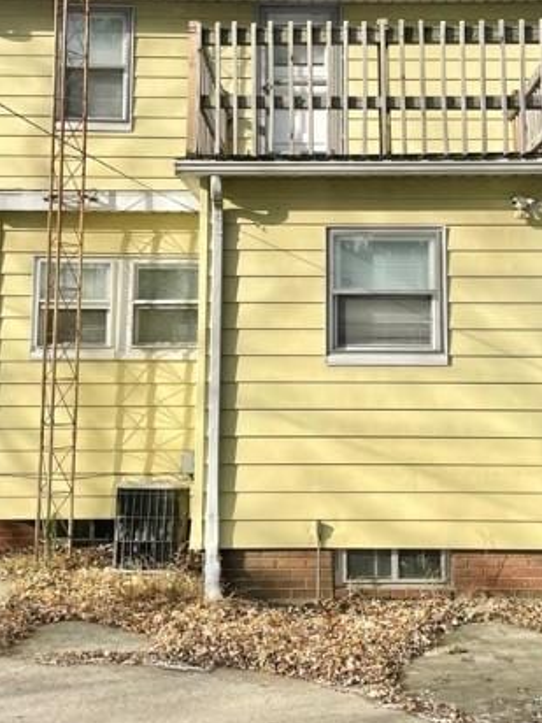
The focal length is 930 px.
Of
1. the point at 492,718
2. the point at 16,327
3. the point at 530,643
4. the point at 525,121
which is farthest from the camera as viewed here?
the point at 16,327

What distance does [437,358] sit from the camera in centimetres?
712

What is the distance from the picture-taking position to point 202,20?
9.38 meters

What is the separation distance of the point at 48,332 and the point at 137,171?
1840 mm

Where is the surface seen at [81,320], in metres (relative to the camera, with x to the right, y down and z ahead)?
(-1.85, -0.42, 9.17)

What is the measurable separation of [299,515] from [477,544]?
1.36m

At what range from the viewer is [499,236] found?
281 inches

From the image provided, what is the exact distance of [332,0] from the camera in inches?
368

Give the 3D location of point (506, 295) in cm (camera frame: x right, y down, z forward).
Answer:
(182, -51, 713)

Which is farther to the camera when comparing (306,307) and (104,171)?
(104,171)

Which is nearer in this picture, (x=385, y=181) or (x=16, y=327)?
(x=385, y=181)

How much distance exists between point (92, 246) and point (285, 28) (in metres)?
3.08

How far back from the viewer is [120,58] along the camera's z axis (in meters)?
9.45

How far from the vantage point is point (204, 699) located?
530 centimetres

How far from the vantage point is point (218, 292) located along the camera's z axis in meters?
7.16

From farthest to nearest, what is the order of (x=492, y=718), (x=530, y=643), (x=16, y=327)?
(x=16, y=327)
(x=530, y=643)
(x=492, y=718)

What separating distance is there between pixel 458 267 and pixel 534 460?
5.16ft

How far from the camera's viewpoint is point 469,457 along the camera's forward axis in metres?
7.10

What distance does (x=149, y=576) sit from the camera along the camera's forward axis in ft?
24.9

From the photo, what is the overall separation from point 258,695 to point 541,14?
7.18m

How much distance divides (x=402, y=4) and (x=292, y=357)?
4422mm

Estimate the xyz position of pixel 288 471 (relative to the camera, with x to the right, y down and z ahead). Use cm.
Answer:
(14, 82, 718)

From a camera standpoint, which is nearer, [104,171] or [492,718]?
[492,718]
